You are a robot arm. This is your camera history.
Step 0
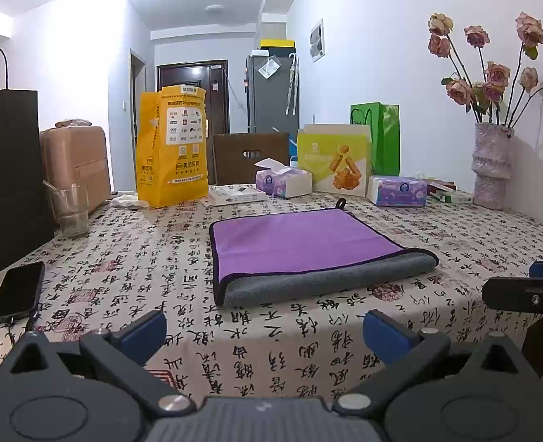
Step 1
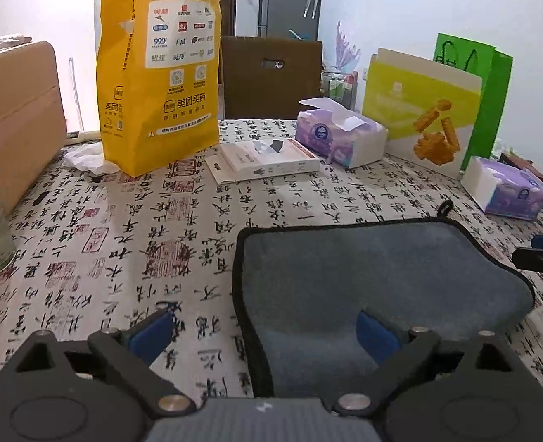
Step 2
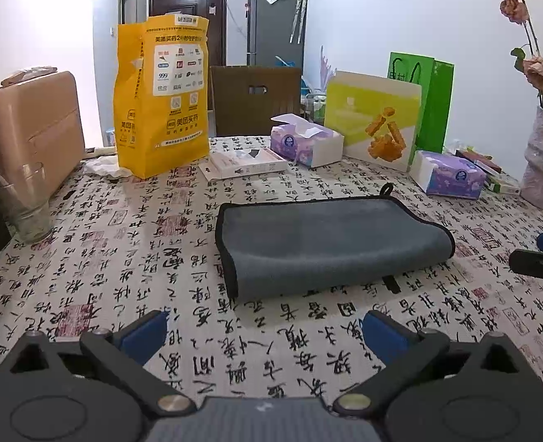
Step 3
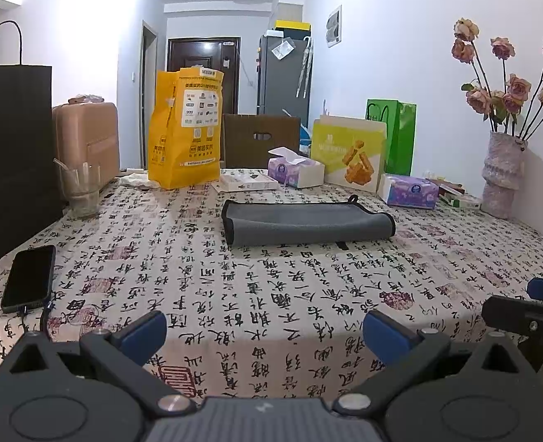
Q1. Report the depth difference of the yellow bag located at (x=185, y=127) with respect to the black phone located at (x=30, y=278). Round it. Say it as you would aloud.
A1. Forty centimetres.

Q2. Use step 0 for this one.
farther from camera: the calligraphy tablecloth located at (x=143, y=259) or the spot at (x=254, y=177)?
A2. The spot at (x=254, y=177).

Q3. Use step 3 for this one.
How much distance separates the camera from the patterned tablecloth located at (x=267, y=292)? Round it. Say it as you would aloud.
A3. Thirty-six centimetres.

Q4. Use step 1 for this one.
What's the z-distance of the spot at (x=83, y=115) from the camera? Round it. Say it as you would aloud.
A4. Two hundred thirty-three centimetres.

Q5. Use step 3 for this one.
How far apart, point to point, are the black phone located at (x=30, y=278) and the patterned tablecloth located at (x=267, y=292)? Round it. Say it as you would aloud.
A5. Thirty-three centimetres.

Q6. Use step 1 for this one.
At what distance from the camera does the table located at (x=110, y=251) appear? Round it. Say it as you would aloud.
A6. Thirty centimetres.

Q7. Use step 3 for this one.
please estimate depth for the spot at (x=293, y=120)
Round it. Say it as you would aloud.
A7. One hundred fifty-two centimetres.

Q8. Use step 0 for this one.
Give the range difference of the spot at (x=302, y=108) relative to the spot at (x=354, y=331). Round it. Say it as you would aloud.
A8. Two hundred ninety-nine centimetres.

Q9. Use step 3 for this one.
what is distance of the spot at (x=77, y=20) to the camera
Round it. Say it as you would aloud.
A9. Two hundred sixteen centimetres.

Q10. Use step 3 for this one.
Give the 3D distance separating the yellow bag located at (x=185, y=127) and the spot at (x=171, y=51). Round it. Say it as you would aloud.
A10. Four hundred seventy-five centimetres.

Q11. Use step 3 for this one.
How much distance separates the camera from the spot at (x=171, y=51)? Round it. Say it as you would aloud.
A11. Four hundred forty-one centimetres.

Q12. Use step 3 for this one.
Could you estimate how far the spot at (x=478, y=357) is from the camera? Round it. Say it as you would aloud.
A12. Seven centimetres.

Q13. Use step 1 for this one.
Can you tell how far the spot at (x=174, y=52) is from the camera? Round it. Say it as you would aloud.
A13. Thirty-five centimetres.

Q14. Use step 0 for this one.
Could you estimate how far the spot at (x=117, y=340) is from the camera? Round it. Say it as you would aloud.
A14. Nine centimetres.

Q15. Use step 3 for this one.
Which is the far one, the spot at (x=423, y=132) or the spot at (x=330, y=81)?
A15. The spot at (x=330, y=81).

